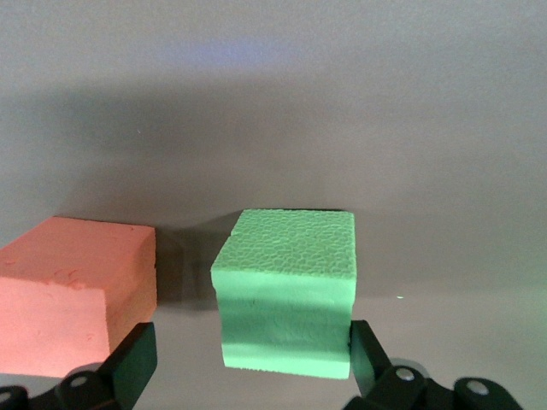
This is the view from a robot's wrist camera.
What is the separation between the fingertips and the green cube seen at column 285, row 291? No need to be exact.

Roughly 4 centimeters

